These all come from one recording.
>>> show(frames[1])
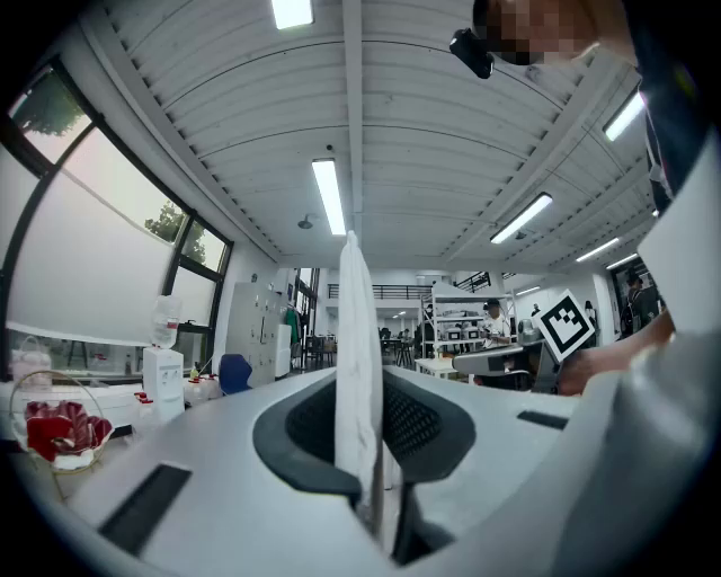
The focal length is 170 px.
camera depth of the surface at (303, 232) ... 9.4 feet
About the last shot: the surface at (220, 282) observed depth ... 7.3 feet
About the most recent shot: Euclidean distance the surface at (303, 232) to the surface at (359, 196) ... 4.7 feet
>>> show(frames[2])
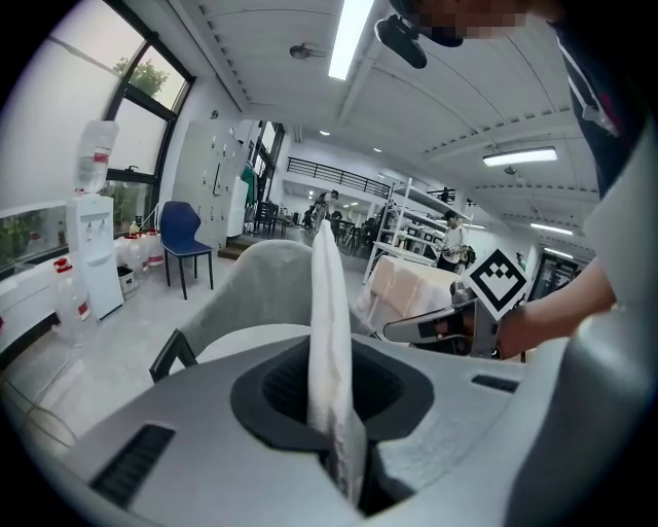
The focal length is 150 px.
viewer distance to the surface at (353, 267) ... 10.6 feet
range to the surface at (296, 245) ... 1.6 feet
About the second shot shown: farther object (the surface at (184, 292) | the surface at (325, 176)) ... the surface at (325, 176)
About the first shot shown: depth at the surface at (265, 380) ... 7.8 feet
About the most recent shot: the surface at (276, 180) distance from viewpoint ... 12.3 feet
